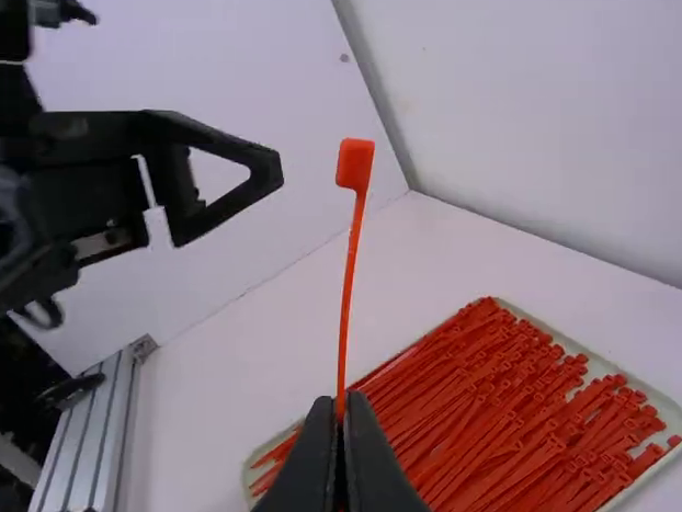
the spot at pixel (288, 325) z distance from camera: 28 in.
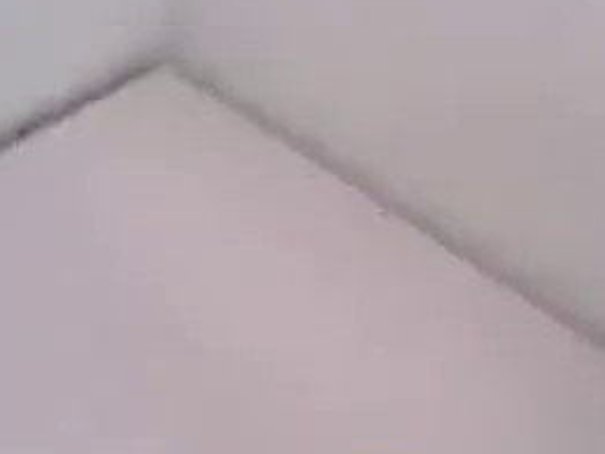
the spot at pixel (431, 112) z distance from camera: 36 in.
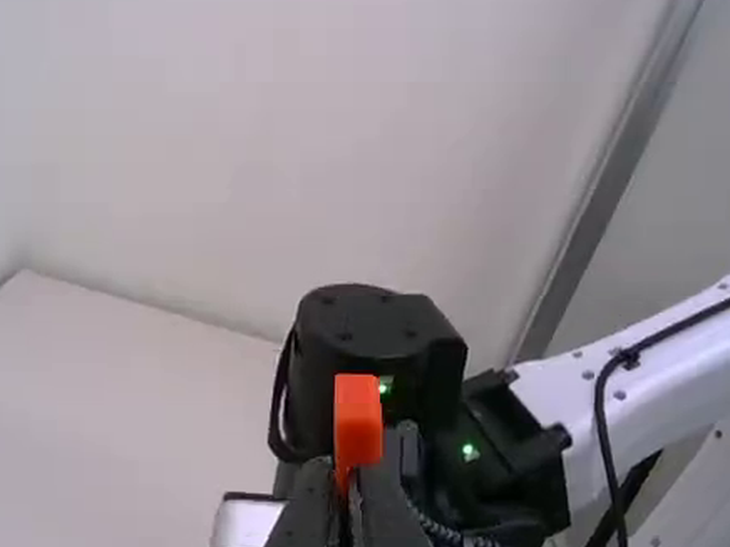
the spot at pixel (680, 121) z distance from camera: 34 in.
